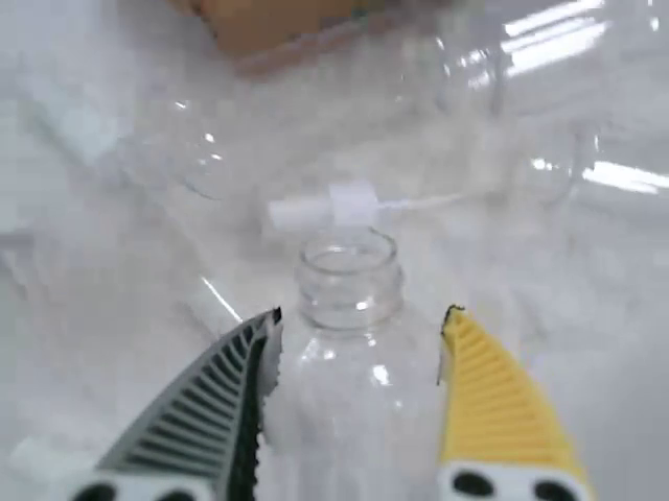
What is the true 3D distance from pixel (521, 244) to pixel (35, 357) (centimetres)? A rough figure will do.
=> approx. 20 centimeters
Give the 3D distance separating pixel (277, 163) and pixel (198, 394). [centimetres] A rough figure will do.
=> approx. 11 centimeters
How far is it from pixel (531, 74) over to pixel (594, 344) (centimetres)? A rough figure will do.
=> approx. 11 centimeters
